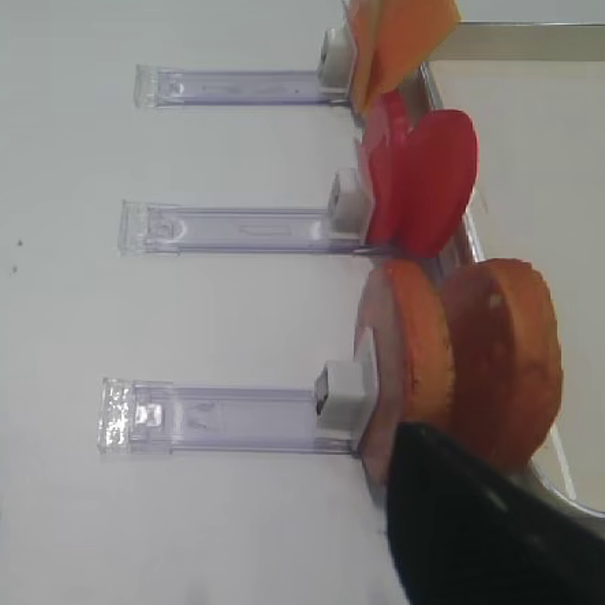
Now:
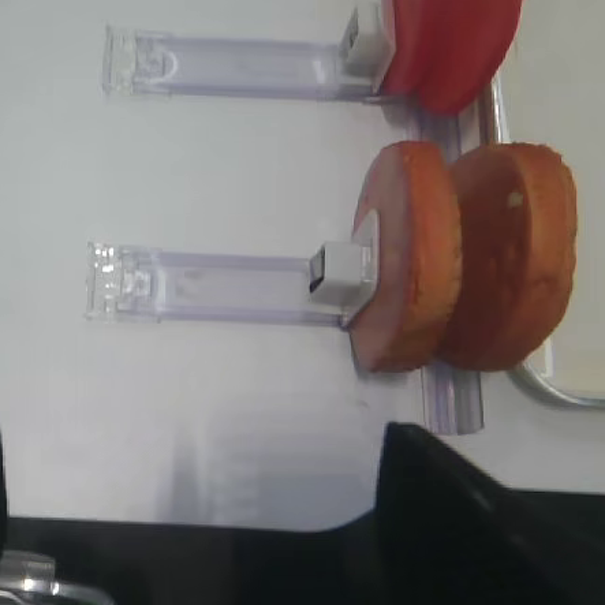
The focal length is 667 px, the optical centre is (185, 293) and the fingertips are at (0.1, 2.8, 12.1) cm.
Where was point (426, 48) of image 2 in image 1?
[400, 196]
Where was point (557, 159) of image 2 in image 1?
[528, 266]
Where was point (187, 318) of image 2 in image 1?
[199, 449]
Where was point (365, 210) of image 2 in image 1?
[361, 333]
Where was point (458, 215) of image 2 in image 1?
[442, 312]
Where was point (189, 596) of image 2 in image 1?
out of view
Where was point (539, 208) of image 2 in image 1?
[517, 304]
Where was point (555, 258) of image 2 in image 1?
[540, 347]
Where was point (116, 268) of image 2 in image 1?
[130, 400]
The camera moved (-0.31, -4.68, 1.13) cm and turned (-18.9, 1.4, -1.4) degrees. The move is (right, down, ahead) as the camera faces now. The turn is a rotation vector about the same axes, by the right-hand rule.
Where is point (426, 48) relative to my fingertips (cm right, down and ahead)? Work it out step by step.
Match in image 1: (400, 196)
Lens distortion: small
Without the rotation = (400, 196) rotated by (18.9, -1.4, 1.4) degrees = (410, -42)
Parallax in y = -42 - 48 = -90 px
Pixels from centre = -42 - 293 = -335 px
Depth = (focal length * move down - pixels from centre * move ahead) / parallax = (667 * (-4.68) - (-335) * 1.13) / (-90) = (-3121.56 - (-378.55)) / (-90) = -2743.01 / (-90) = 30.5 cm
Right of the camera: about 10.9 cm
Down from the camera: about -11.0 cm
From the fingertips = (right, down, depth) - fingertips = (10.9, -11.0, 30.5) - (0.1, 2.8, 12.1) = (10.8, -13.8, 18.4) cm
If I closed now, would that point be between the fingertips? no
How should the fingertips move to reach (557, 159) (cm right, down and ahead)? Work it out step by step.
Match in image 1: (528, 266)
Lens distortion: small
Without the rotation = (528, 266) rotated by (18.9, -1.4, 1.4) degrees = (534, 45)
Parallax in y = 45 - 159 = -114 px
Pixels from centre = 45 - 293 = -248 px
Depth = (focal length * move down - pixels from centre * move ahead) / parallax = (667 * (-4.68) - (-248) * 1.13) / (-114) = (-3121.56 - (-280.24)) / (-114) = -2841.32 / (-114) = 24.9 cm
Right of the camera: about 13.7 cm
Down from the camera: about -4.9 cm
From the fingertips = (right, down, depth) - fingertips = (13.7, -4.9, 24.9) - (0.1, 2.8, 12.1) = (13.6, -7.7, 12.8) cm
If I closed now, would that point be between the fingertips? no
